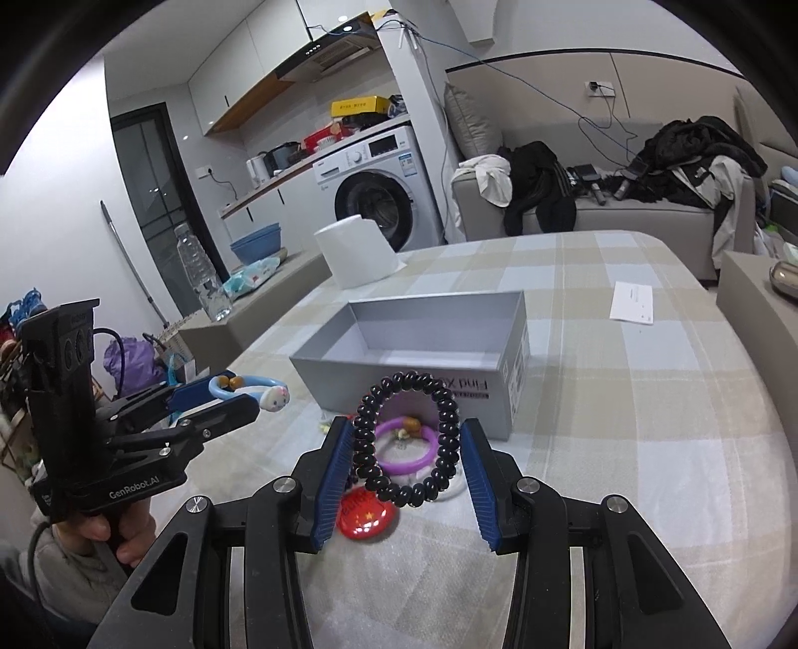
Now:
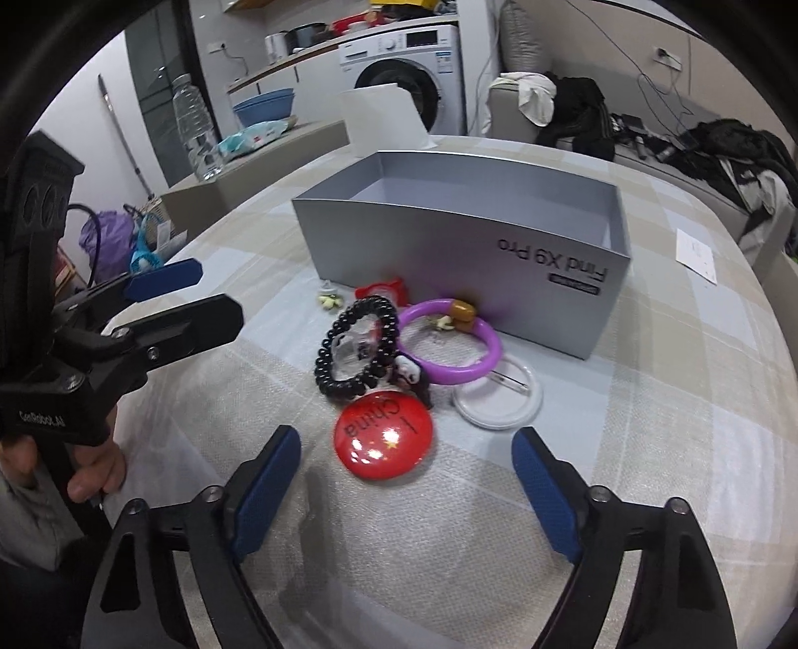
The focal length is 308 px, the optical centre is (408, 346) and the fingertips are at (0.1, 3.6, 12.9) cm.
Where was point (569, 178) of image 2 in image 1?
[490, 300]
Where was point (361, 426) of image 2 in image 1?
[351, 508]
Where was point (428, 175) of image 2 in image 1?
[390, 316]
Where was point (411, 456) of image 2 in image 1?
[383, 524]
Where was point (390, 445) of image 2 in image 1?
[369, 518]
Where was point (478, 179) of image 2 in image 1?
[426, 316]
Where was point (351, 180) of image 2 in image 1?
[332, 331]
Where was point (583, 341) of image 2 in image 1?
[499, 428]
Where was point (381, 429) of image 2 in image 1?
[363, 509]
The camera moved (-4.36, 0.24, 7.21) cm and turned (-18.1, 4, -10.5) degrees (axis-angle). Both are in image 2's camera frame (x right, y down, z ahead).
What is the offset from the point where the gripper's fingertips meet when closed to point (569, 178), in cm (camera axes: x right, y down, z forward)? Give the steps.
Same point in image 1: (490, 300)
Lens distortion: too large to triangulate
Estimated depth ≈ 15.6 cm
Right of the camera ≈ 10.3 cm
Down from the camera ≈ -10.7 cm
Offset = (right, down, depth) − fingertips = (10.3, -10.7, 15.6) − (0.1, 3.6, 12.9) = (10.2, -14.3, 2.7) cm
Between the fingers? no
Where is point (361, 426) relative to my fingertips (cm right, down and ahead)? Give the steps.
Same point in image 1: (351, 508)
Lens distortion: too large to triangulate
Estimated depth ≈ 12.5 cm
Right of the camera ≈ -2.0 cm
Down from the camera ≈ 3.4 cm
Offset = (right, down, depth) − fingertips = (-2.0, 3.4, 12.5) − (0.1, 3.6, 12.9) = (-2.1, -0.2, -0.4) cm
Between the fingers? maybe
